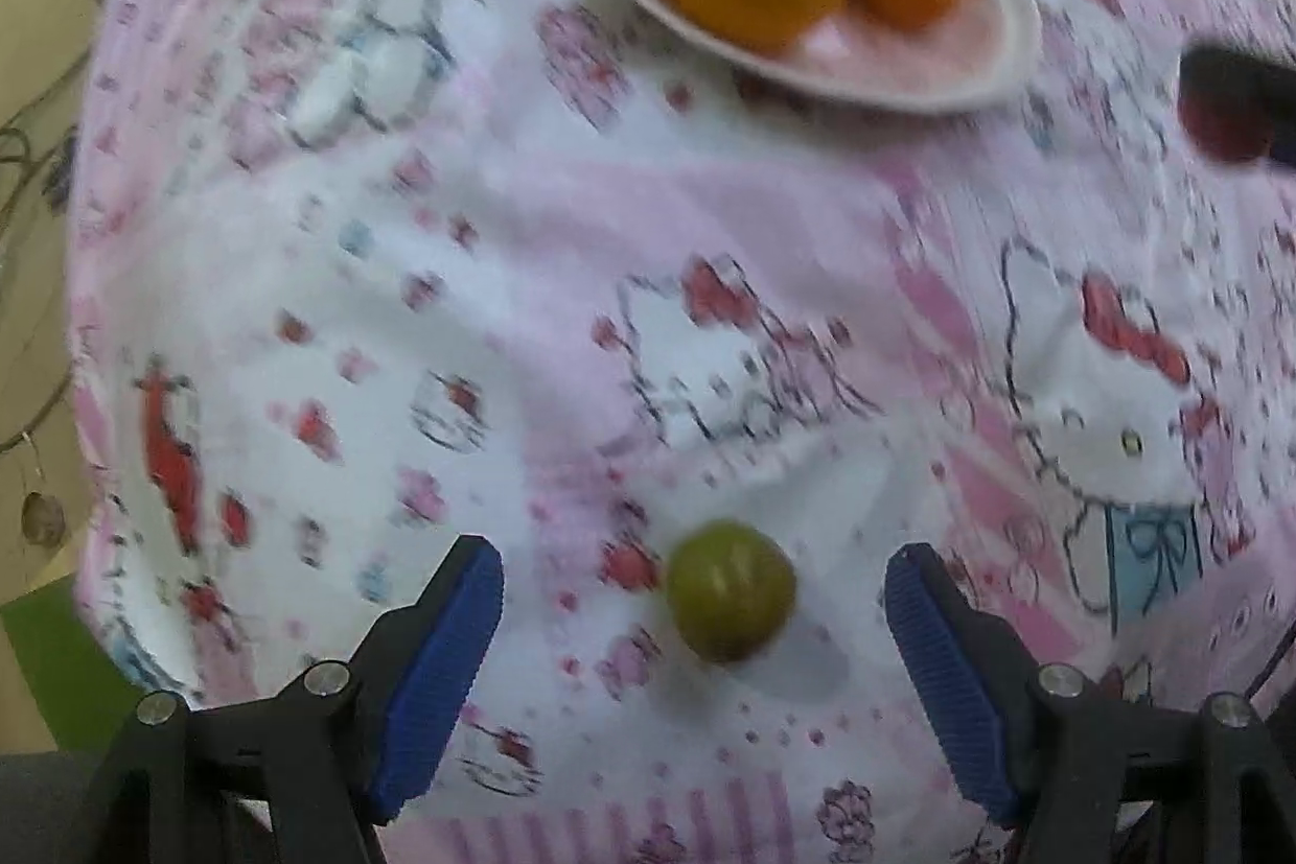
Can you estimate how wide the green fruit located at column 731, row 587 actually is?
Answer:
about 2.8 centimetres
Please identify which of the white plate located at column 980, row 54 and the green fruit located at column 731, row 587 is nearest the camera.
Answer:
the green fruit
